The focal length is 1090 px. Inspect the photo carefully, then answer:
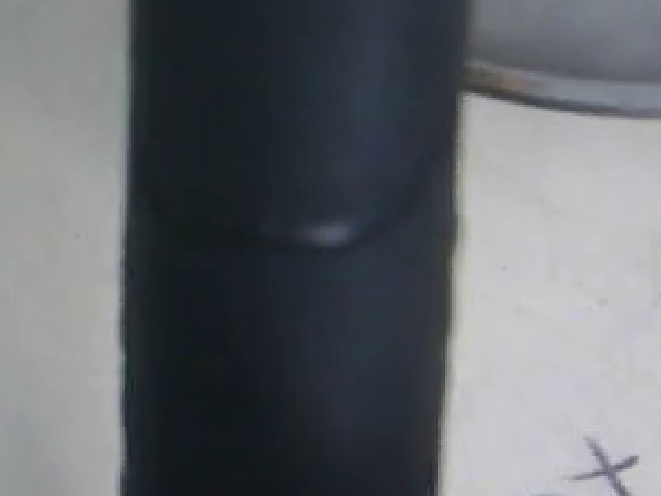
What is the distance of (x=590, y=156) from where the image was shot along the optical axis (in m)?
0.158

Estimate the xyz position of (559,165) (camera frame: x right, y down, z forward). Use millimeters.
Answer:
(32, -12, 158)

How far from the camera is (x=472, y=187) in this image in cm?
16.0

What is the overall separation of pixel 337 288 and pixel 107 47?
7.8cm

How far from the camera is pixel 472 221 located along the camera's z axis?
0.160m

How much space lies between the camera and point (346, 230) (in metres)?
0.111

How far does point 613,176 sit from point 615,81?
16mm

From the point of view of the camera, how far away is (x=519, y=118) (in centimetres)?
15.9

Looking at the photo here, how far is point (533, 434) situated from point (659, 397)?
0.018 m

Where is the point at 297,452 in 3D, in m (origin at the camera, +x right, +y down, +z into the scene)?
(-0.003, 0.021, 0.112)

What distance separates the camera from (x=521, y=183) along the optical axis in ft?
0.521

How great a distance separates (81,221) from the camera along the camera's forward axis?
17.0 cm

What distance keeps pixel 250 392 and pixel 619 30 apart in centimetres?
7.5

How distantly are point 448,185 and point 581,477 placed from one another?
44 millimetres

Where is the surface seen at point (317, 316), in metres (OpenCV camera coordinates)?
(-0.001, 0.007, 0.111)

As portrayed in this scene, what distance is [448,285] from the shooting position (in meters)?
0.157

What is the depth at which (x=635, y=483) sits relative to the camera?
154 millimetres
